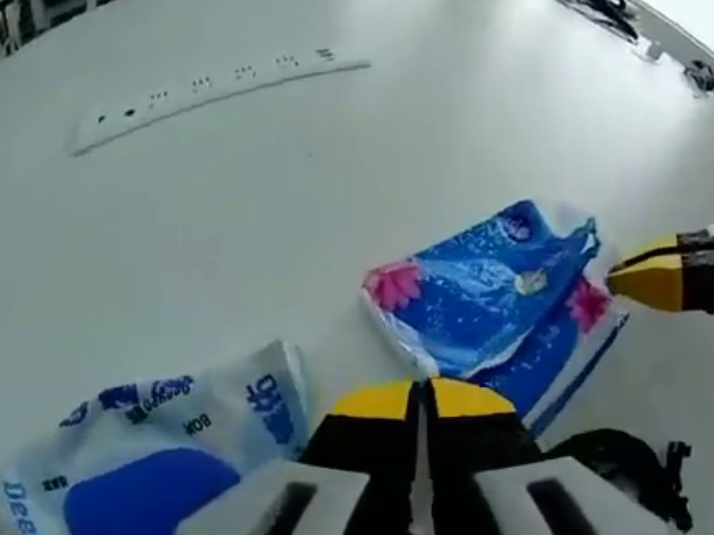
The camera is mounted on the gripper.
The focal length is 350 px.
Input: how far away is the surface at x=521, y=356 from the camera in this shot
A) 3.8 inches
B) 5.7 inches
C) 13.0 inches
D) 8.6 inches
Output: B) 5.7 inches
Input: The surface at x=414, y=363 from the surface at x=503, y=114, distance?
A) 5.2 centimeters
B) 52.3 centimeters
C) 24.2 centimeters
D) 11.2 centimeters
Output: C) 24.2 centimeters
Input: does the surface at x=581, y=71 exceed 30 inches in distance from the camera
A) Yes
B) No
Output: B) No
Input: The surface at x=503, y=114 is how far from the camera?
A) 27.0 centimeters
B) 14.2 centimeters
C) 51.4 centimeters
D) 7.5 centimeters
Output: A) 27.0 centimeters
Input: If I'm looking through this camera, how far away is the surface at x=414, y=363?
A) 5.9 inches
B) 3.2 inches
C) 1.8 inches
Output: A) 5.9 inches
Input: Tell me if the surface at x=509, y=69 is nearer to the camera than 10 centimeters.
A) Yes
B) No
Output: B) No
